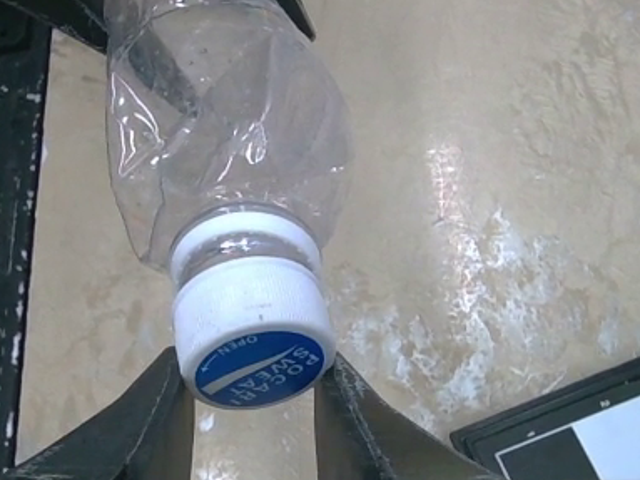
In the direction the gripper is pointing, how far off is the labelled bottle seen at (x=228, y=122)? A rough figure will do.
37 mm
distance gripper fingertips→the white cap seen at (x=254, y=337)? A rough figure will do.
36 mm
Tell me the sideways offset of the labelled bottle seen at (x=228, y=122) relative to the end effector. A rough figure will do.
left 6 mm
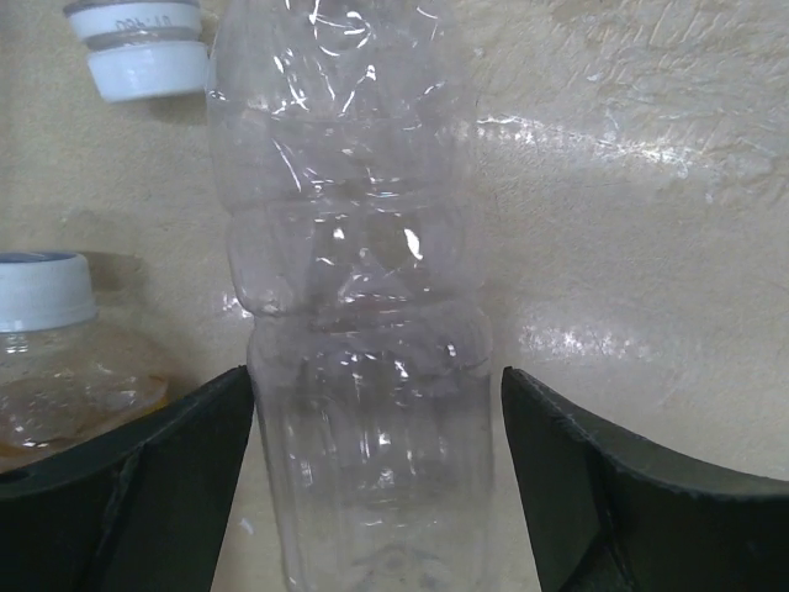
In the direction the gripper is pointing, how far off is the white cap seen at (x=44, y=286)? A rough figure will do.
10 mm
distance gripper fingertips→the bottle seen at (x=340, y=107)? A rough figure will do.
83 mm
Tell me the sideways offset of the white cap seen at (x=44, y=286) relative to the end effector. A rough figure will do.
left 90 mm
